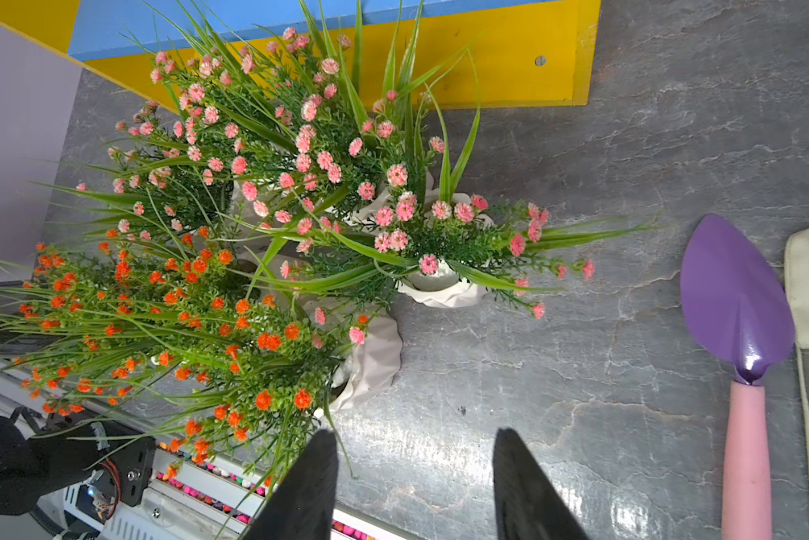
<question>The purple spade at (735,308) closer than 20 in to the fingertips?</question>
<answer>Yep.</answer>
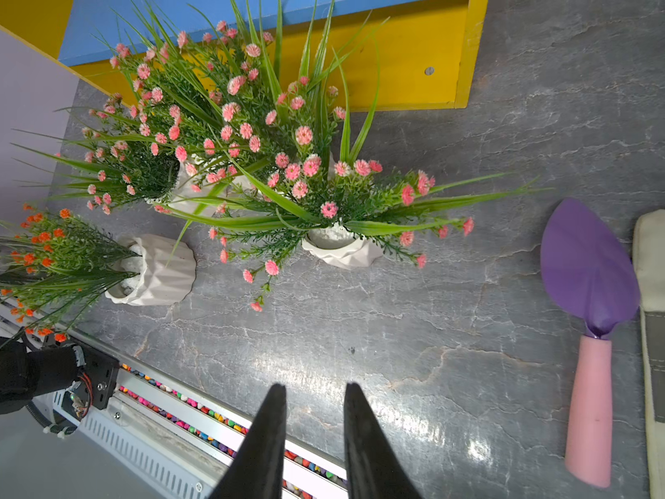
<question>The purple spade at (588,271) closer than 4 in to the fingertips?</question>
<answer>Nope.</answer>
